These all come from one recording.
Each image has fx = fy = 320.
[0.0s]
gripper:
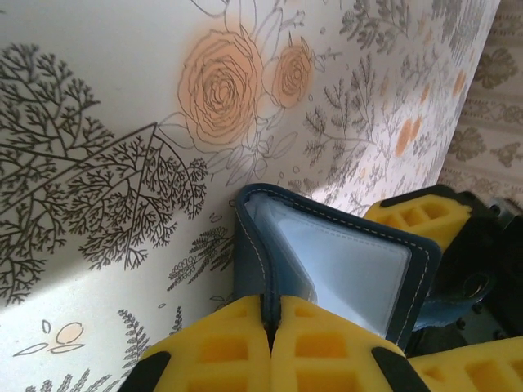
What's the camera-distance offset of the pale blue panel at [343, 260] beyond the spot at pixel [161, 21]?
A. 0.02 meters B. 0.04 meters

B.

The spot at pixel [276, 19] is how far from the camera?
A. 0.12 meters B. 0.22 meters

A.

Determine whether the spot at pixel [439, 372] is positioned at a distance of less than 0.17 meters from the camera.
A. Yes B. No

A.

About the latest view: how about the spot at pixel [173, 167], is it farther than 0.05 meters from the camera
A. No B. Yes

B.

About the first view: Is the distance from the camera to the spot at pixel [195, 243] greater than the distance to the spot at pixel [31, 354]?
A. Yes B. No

A.

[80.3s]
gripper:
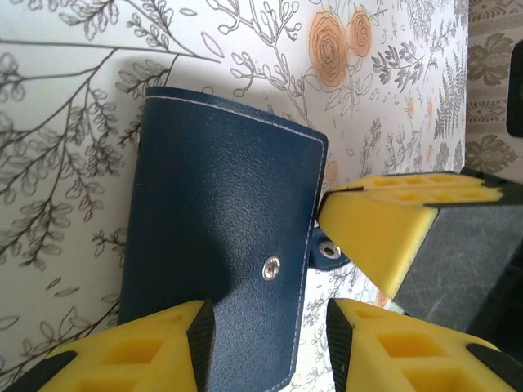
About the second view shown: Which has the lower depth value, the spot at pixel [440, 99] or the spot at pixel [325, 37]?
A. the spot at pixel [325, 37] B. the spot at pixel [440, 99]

A.

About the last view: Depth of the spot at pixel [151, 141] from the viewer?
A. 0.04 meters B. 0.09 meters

B.

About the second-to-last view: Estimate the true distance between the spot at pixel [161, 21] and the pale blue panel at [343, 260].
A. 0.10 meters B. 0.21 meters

A.

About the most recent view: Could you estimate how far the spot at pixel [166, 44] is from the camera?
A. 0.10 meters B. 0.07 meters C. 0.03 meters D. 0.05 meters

A.

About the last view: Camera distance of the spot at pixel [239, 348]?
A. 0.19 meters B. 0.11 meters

B.

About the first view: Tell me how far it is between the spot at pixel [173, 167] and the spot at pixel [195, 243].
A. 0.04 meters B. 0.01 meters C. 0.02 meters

A.

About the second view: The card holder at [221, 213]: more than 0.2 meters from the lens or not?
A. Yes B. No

B.

